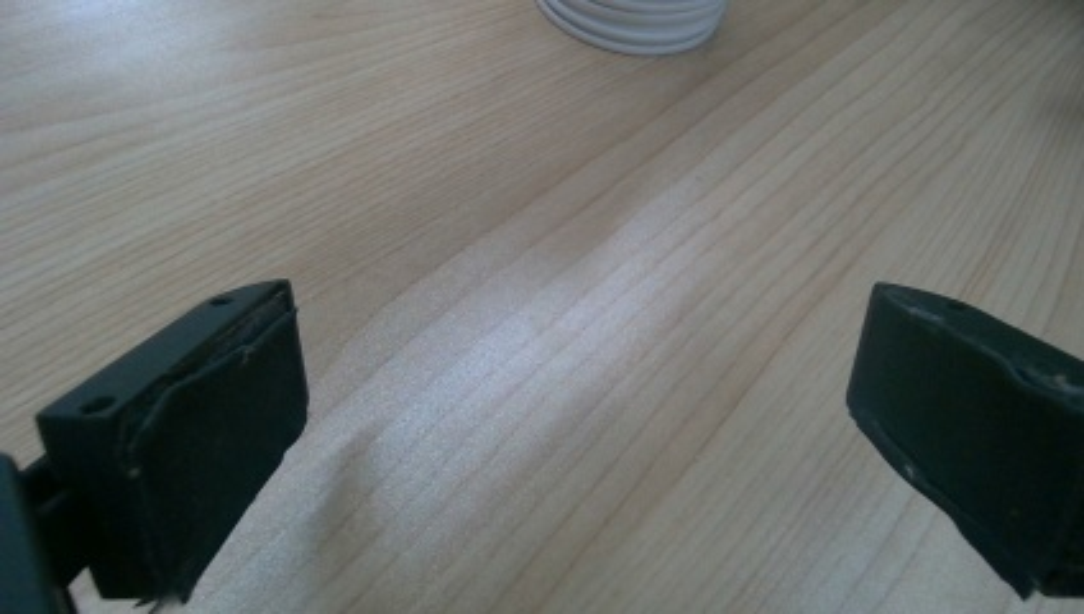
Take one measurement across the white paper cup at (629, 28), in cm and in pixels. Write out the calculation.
Real span ≈ 5.7 cm
Opposite edges: (558, 28), (717, 28)
Span in the image = 717 - 558 = 159 px
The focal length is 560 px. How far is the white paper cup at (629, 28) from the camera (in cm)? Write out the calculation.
Depth = focal length × real span / span in the image = 560 × 5.7 / 159 = 20.1 cm
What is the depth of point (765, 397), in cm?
13.3
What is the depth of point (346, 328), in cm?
13.0
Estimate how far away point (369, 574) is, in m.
0.10
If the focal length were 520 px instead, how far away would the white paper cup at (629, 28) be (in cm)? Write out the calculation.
Depth = focal length × real span / span in the image = 520 × 5.7 / 159 = 18.6 cm
